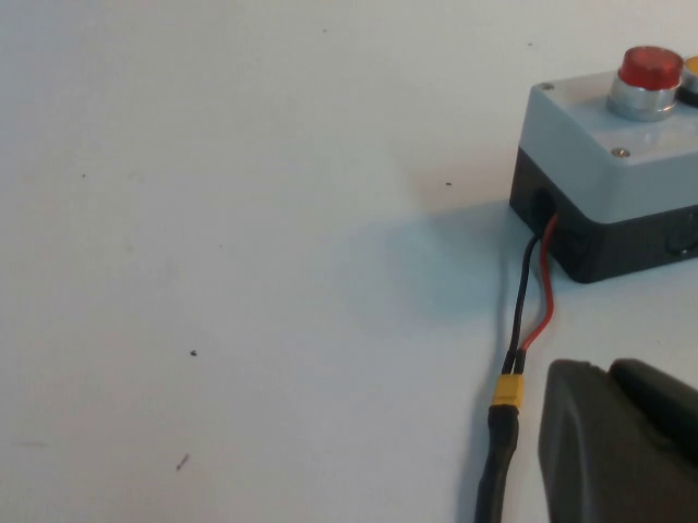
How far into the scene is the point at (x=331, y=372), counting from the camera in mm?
277 mm
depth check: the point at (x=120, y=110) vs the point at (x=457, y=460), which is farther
the point at (x=120, y=110)
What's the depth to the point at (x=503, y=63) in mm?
468 mm
